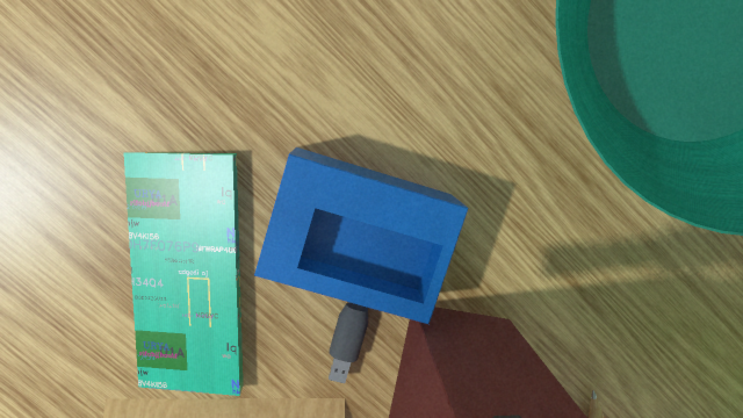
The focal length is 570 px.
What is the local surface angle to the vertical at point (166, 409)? About 62°.
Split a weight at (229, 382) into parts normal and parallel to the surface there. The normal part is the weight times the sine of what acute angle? About 79°.
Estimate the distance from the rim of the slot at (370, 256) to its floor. About 19 mm.
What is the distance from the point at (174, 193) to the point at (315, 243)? About 68 mm.
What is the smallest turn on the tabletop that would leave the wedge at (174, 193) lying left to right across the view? About 89°.
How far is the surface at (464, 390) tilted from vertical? About 0°.
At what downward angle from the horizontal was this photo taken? About 79°.
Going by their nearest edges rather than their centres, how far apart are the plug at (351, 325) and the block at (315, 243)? About 11 mm.
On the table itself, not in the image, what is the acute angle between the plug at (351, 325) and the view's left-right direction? About 74°.
